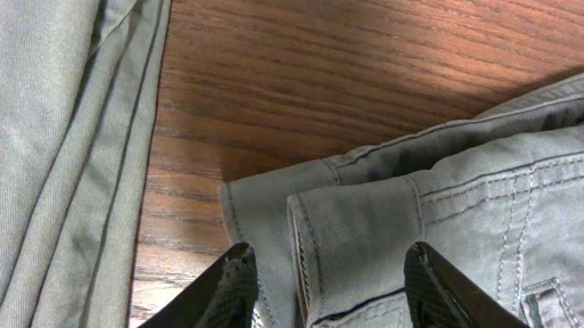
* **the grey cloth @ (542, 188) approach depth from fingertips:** 5 centimetres.
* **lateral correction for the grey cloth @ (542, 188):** 8 centimetres right.
